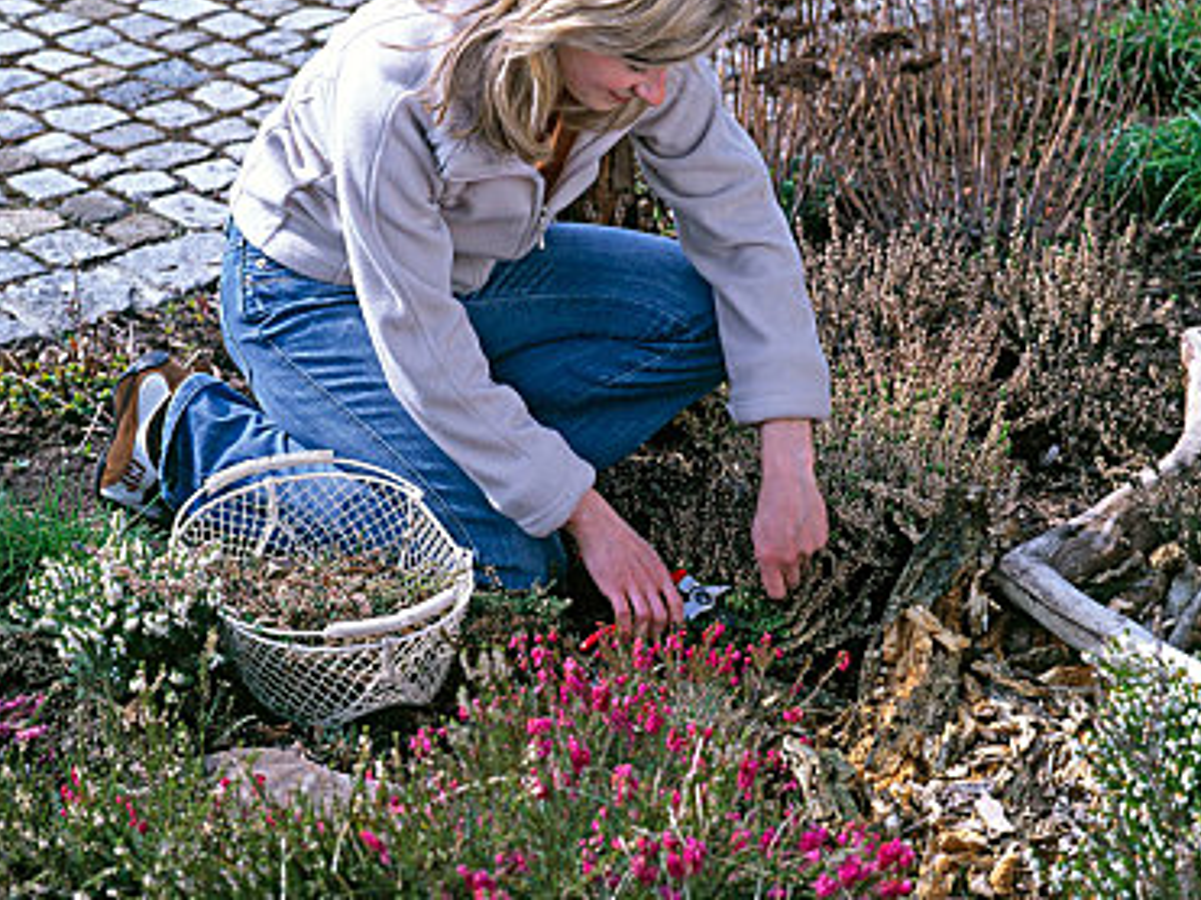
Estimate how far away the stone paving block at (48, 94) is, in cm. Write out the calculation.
Opposite edges: (5, 101), (82, 94)
Real span ≈ 23.1 cm
Span in the image = sqrt((82 - 5)^2 + (101 - 94)^2) = 77 px
Focal length ≈ 1880 px
Distance from the camera = focal length * real span / span in the image = 1880 * 23.1 / 77 = 564.0 cm
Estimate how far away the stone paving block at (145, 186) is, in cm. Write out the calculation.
Opposite edges: (108, 189), (176, 180)
Real span ≈ 18.8 cm
Span in the image = sqrt((176 - 108)^2 + (189 - 180)^2) = 69 px
Distance from the camera = focal length * real span / span in the image = 1880 * 18.8 / 69 = 512.2 cm
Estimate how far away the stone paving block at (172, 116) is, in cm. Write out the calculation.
Opposite edges: (136, 114), (209, 114)
Real span ≈ 21.6 cm
Span in the image = 209 - 136 = 73 px
Distance from the camera = focal length * real span / span in the image = 1880 * 21.6 / 73 = 556.3 cm
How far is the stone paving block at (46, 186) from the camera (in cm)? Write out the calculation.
Opposite edges: (7, 180), (86, 185)
Real span ≈ 21.5 cm
Span in the image = sqrt((86 - 7)^2 + (185 - 180)^2) = 79 px
Distance from the camera = focal length * real span / span in the image = 1880 * 21.5 / 79 = 511.6 cm
